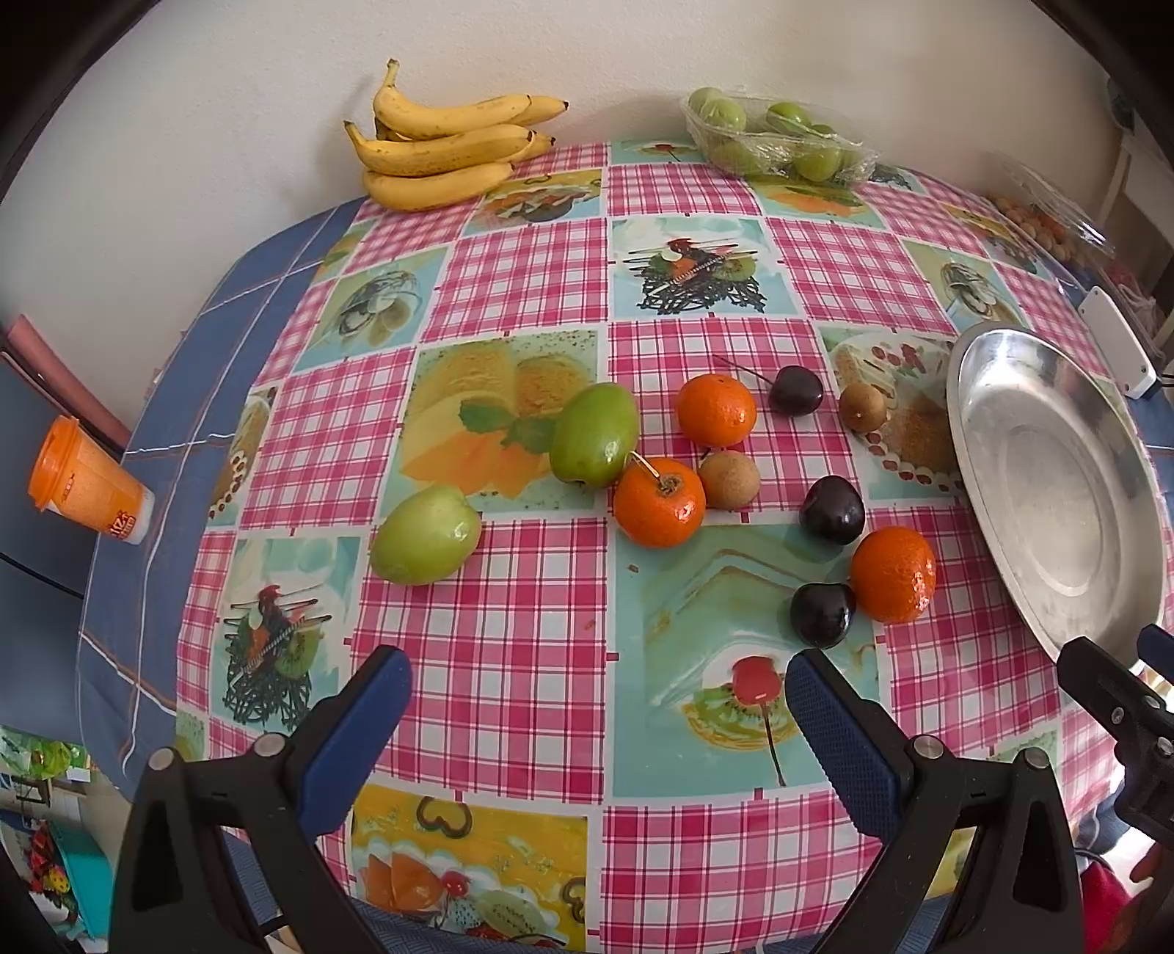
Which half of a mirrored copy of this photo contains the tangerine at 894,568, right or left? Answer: Left
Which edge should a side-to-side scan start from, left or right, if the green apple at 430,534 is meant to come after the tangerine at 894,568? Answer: Right
